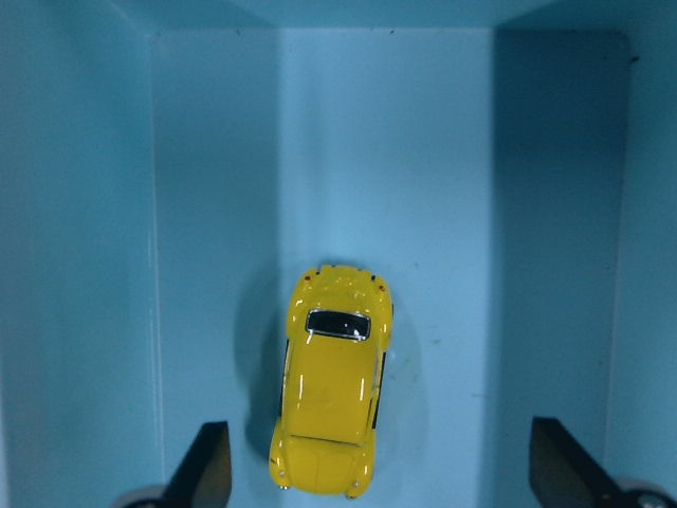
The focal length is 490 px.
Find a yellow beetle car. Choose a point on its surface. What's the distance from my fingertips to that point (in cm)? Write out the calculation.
Where the fingertips would meet: pixel (377, 434), depth ≈ 16.0 cm
Yellow beetle car: pixel (340, 318), depth ≈ 20.2 cm
Ahead = object depth − fingertip depth = 20.2 − 16.0 = 4.2 cm
Right of the fingertips ≈ -1.3 cm
Down from the fingertips ≈ -3.2 cm
Total distance = √(ahead² + right² + down²) = √(4.2² + (-1.3)² + (-3.2)²) = 5.4 cm
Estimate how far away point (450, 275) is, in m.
0.23
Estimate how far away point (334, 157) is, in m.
0.22
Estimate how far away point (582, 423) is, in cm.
23.6
